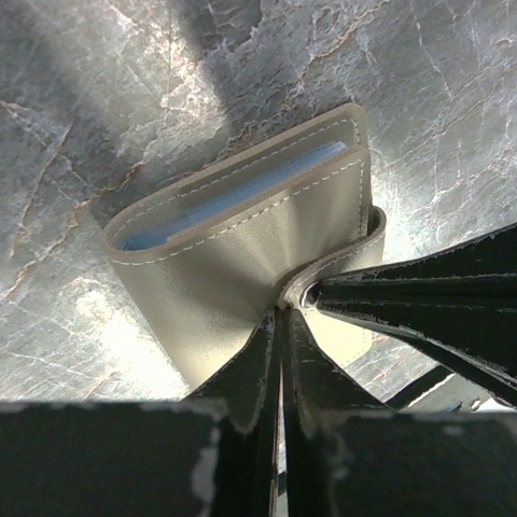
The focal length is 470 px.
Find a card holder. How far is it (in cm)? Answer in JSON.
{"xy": [234, 249], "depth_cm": 11.9}
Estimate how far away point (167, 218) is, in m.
0.12
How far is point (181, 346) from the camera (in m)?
0.14
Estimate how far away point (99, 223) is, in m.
0.12
